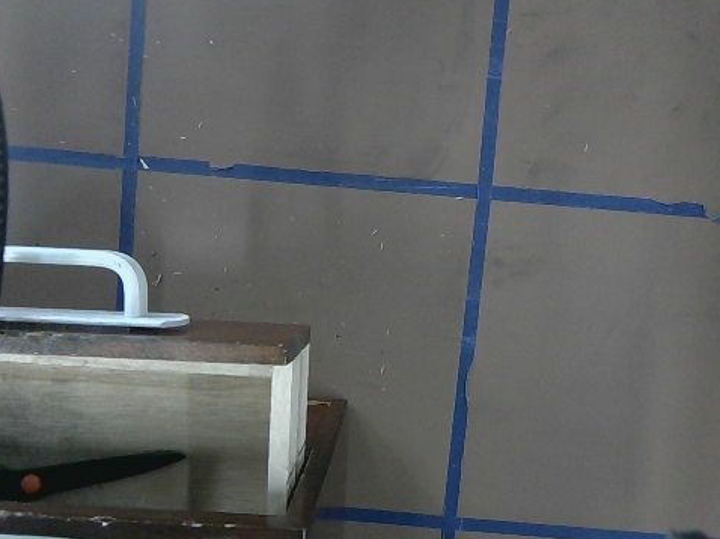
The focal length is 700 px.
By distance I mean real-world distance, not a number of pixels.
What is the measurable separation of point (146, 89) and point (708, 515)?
49.7 cm

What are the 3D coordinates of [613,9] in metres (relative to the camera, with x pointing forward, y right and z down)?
(0.466, 0.169, -0.173)

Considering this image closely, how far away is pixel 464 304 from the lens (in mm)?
486

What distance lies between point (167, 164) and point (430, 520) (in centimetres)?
31.2

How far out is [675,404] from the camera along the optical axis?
0.483 meters

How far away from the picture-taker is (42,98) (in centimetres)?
49.2

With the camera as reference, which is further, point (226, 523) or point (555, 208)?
point (555, 208)

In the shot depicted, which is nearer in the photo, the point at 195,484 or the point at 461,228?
the point at 195,484

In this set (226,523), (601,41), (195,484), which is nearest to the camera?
(226,523)

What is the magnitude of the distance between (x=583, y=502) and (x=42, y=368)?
36.7 cm

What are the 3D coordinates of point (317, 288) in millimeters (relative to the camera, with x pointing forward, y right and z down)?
(491, -30, 13)

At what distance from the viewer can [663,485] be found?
48.7cm

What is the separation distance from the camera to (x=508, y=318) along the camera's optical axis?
48.5 cm

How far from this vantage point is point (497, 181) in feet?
1.571

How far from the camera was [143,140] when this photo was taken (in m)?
0.490

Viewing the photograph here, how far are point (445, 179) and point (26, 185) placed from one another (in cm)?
28.9

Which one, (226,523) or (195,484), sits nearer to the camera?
(226,523)

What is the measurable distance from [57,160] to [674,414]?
0.466 metres

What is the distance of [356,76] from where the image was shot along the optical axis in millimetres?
479

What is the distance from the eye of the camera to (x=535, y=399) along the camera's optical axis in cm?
48.8

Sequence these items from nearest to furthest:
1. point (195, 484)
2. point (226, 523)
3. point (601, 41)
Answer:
1. point (226, 523)
2. point (195, 484)
3. point (601, 41)

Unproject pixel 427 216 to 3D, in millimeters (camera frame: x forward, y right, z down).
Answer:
(483, 46, -37)

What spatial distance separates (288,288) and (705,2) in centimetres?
34.1
